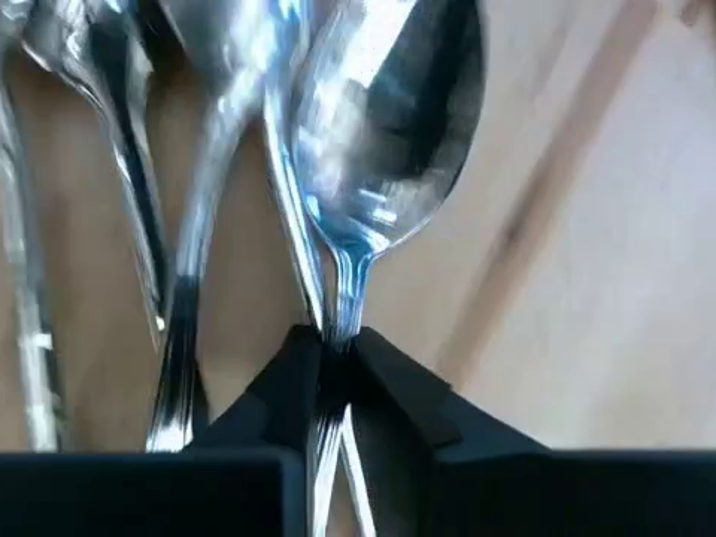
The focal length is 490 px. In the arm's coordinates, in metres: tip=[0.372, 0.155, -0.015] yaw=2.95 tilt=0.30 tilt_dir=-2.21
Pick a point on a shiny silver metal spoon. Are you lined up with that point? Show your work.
Shiny silver metal spoon: pixel (387, 142)
Spot straight below the gripper: (336, 352)
Gap right in the image ≈ 0.009 m
Gap up in the image ≈ 0.045 m
Image right, in the arm's axes = (cos(yaw), sin(yaw)) = (cos(2.95), sin(2.95)) = (-0.982, 0.190)
Image up, in the arm's axes = (-sin(yaw), cos(yaw)) = (-0.190, -0.982)
Move = gap right * image right + gap up * image up = 0.009 * (-0.982, 0.190) + 0.045 * (-0.190, -0.982) = (-0.017, -0.042) m
Goal = tip + move = (0.372, 0.155) + (-0.017, -0.042) = (0.355, 0.113) m
Distance to move = sqrt((-0.017)^2 + (-0.042)^2) = 0.045 m
Lined up (within 0.02 m)? 0.045 >= 0.02, so no
